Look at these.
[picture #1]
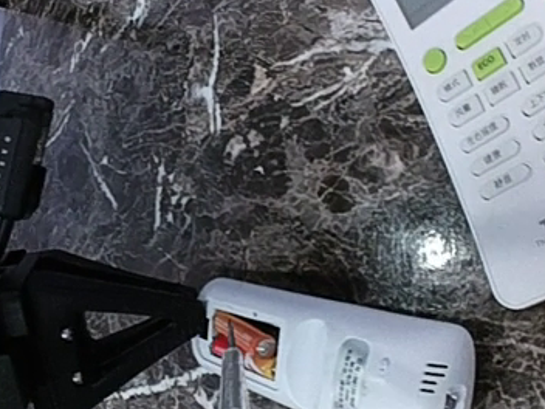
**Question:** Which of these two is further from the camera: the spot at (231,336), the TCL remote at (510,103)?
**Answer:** The spot at (231,336).

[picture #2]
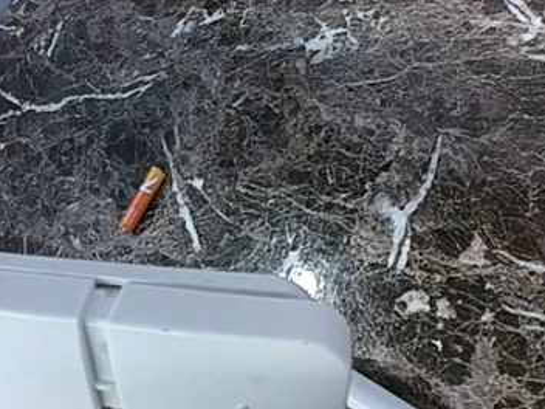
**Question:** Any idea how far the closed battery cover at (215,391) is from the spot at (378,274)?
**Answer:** 18.1 cm.

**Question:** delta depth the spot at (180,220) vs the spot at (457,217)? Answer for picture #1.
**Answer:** 11.5 cm.

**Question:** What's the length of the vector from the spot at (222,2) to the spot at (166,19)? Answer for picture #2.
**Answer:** 4.8 cm.

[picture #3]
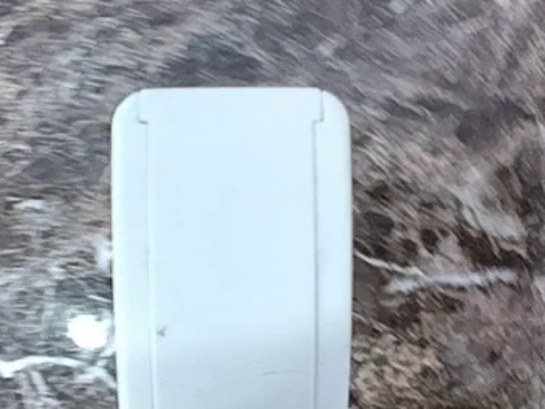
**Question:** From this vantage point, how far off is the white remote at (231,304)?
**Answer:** 7.4 cm.

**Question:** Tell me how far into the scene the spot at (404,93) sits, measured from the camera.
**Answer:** 20.4 cm.

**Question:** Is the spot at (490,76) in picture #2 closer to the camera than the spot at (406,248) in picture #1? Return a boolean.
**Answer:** False

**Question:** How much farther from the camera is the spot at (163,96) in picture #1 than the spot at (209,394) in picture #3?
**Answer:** 24.1 cm.

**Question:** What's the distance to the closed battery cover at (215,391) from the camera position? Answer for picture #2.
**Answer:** 7.6 cm.

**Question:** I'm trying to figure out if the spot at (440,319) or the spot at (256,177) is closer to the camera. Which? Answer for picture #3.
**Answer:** The spot at (256,177).

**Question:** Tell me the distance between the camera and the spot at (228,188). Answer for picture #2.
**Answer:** 30.0 cm.

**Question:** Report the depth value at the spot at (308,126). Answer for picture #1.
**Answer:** 22.7 cm.

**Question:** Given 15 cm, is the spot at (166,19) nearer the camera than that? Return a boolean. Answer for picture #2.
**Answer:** False

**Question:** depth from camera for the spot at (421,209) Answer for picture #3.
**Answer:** 19.0 cm.

